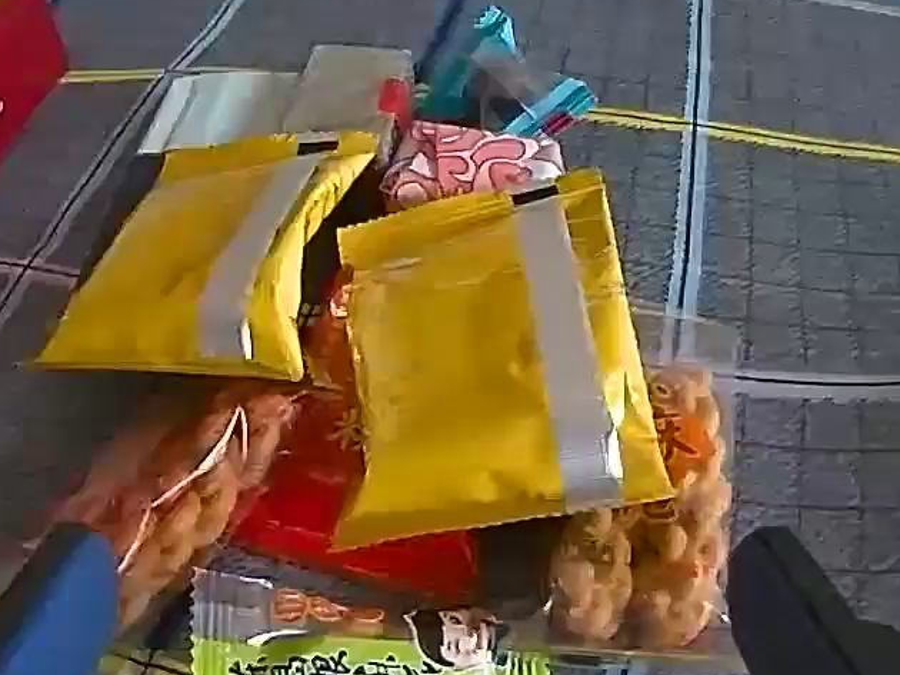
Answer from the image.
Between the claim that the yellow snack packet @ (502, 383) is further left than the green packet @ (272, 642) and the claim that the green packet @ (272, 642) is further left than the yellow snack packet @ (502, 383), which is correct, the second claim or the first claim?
The second claim.
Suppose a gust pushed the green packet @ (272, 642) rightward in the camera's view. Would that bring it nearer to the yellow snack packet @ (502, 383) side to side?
Yes.
